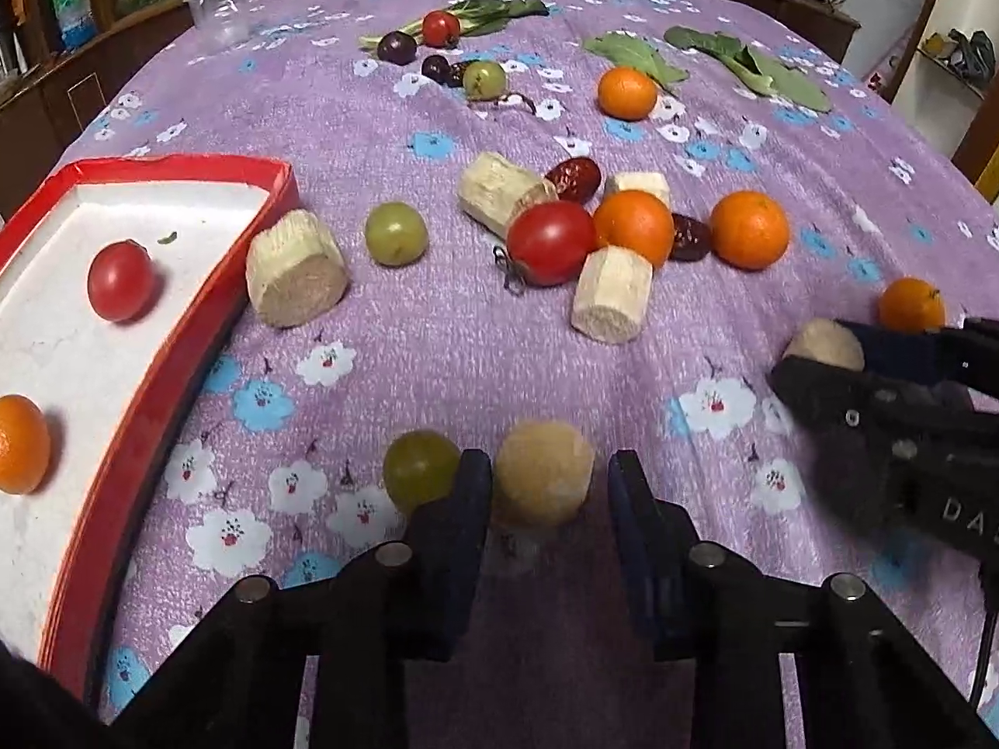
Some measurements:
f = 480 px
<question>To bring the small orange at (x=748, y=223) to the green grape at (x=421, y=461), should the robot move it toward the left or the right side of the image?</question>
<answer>left</answer>
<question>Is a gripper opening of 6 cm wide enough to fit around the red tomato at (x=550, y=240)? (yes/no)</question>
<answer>yes</answer>
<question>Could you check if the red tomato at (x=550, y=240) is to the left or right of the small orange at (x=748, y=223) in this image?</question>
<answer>left</answer>
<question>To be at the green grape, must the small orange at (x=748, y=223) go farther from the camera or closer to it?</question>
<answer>closer</answer>
